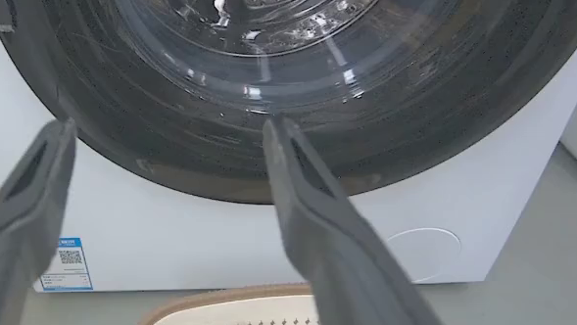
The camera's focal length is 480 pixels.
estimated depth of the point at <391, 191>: 582mm
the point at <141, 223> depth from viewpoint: 558mm
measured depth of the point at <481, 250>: 681mm
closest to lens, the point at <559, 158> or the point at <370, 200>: the point at <370, 200>
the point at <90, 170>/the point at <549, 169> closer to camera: the point at <90, 170>
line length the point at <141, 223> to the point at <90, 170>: 99mm
